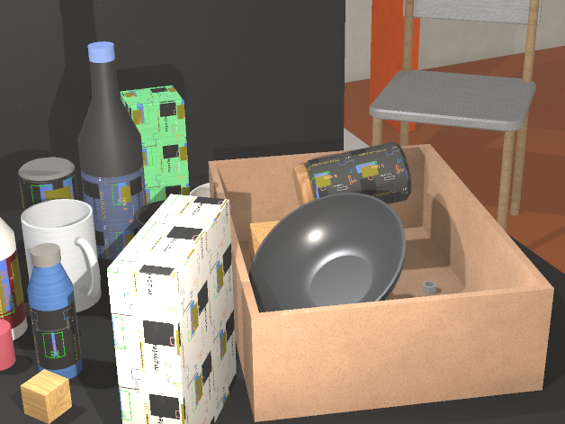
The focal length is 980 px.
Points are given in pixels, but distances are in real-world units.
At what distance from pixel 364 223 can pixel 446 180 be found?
0.204 metres

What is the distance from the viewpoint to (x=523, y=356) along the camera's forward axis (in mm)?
996

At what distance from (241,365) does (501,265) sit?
304mm

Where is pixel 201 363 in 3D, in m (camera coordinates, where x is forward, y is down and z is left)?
(0.908, 0.140, 0.076)

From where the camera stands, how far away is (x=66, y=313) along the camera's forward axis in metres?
1.014

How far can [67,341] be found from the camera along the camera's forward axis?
1.026 metres

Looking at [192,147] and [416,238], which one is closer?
[416,238]

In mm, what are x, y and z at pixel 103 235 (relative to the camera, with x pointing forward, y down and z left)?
(1193, 29, 219)

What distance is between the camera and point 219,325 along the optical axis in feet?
3.143

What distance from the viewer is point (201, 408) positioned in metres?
0.921

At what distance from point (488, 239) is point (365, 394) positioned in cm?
24.7

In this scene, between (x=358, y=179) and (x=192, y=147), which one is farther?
(x=192, y=147)

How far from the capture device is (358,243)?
3.556ft

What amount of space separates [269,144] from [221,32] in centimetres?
23.0

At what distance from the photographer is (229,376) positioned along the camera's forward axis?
101.1 centimetres

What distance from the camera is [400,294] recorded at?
46.95 inches

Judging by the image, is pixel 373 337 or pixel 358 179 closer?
pixel 373 337

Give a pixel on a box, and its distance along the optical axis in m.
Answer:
(174,331), 0.836 m
